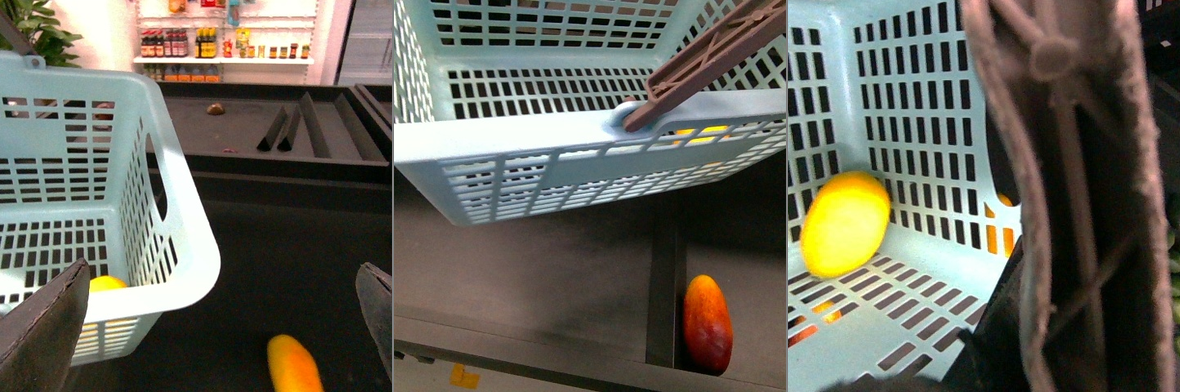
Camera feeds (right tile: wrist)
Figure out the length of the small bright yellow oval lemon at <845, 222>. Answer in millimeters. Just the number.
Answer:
85
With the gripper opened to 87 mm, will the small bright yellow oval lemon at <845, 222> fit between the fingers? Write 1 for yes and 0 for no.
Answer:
1
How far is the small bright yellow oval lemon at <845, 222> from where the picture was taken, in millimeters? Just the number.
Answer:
288
